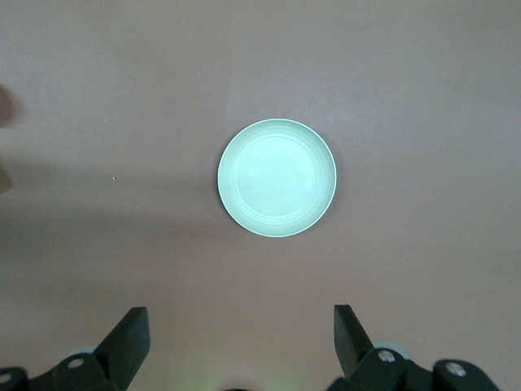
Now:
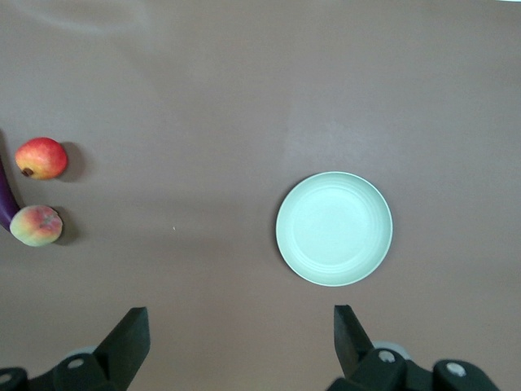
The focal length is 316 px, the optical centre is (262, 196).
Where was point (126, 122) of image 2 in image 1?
[56, 62]
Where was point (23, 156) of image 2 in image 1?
out of view
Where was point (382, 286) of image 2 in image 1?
[327, 238]
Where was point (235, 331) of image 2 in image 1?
[180, 283]
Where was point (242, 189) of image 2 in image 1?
[184, 137]
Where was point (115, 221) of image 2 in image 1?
[50, 170]
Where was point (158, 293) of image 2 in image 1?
[99, 245]
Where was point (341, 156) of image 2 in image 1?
[287, 104]
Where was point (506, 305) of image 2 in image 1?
[446, 256]
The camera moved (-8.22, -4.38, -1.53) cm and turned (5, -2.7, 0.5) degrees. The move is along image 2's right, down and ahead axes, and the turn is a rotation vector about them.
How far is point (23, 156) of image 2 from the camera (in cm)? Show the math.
In image 1: out of view, so can't triangulate
Estimated depth ≈ 58.4 cm
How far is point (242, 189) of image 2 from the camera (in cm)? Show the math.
In image 1: (184, 137)
Lens distortion: small
Corrected for the turn = (184, 137) rotated by (-5, 2.7, -0.5) degrees = (200, 166)
Parallax in x = 200 − 242 = -42 px
Pixels from centre = 200 − 262 = -62 px
Depth = (focal length × move right − pixels from centre × move ahead) ÷ parallax = (316 × (-8.22) − (-62) × (-1.53)) ÷ (-42) = (-2597.52 − 94.86) ÷ (-42) = -2692.38 ÷ (-42) = 64.1 cm
